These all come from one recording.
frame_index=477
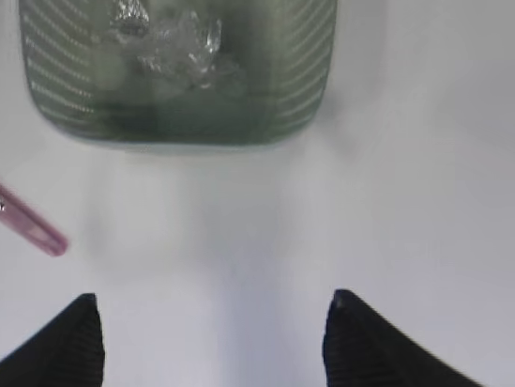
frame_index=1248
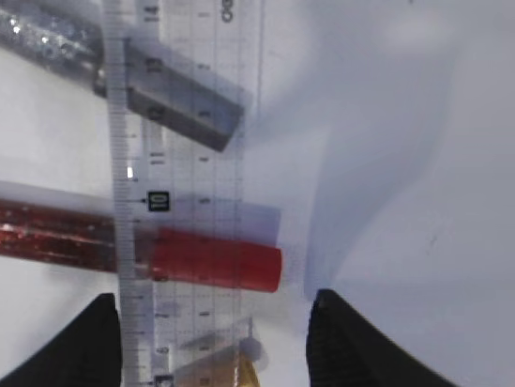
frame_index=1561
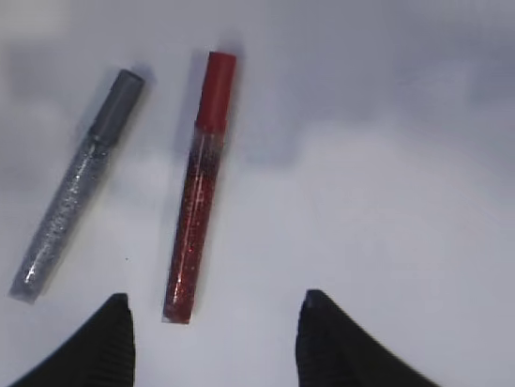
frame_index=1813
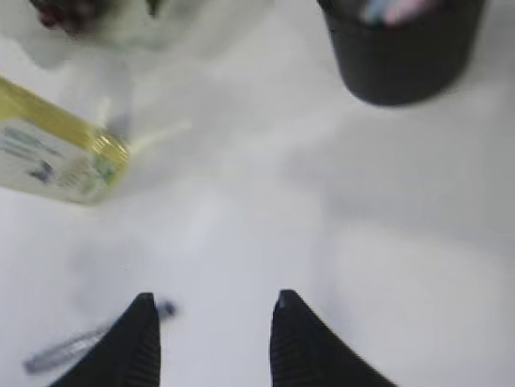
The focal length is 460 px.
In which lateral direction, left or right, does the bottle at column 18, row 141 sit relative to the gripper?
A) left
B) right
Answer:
A
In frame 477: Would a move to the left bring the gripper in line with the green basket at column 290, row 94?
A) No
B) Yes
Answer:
A
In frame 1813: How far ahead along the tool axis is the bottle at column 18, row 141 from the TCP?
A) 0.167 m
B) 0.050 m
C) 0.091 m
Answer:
A
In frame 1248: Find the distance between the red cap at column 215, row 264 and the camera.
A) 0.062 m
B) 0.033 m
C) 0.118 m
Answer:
C
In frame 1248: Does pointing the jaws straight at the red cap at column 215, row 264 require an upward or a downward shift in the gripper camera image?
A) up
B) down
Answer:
A
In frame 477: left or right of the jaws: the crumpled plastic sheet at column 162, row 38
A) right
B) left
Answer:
B
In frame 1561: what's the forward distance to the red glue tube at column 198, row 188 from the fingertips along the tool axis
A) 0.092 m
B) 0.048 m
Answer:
A
